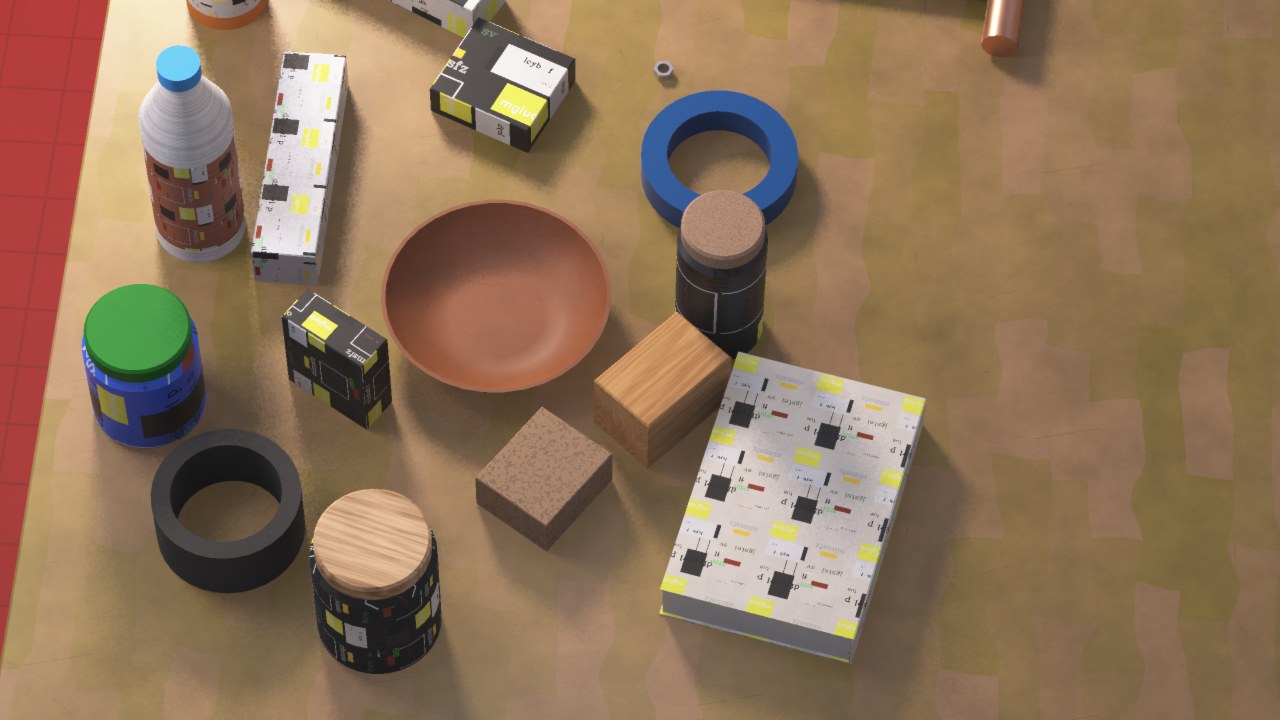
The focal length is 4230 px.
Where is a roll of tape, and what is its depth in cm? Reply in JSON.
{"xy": [218, 466], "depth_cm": 290.3}
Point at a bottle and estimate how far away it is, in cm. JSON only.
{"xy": [191, 160], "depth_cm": 291.0}
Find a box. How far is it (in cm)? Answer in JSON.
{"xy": [337, 359], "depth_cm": 288.9}
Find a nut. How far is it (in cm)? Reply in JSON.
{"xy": [663, 66], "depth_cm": 310.9}
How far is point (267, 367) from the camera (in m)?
2.971
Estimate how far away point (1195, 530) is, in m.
2.908
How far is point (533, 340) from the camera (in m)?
2.980
